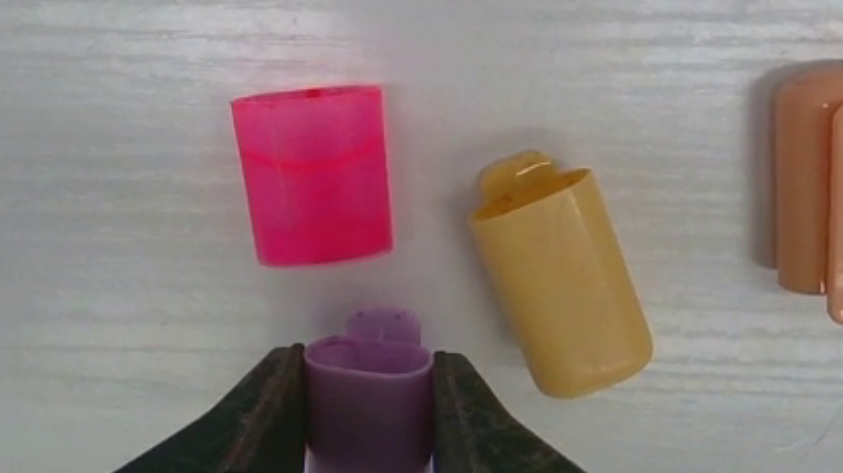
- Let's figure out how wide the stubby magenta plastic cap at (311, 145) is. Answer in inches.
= 1.0
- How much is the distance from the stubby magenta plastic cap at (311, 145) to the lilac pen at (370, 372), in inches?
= 1.6
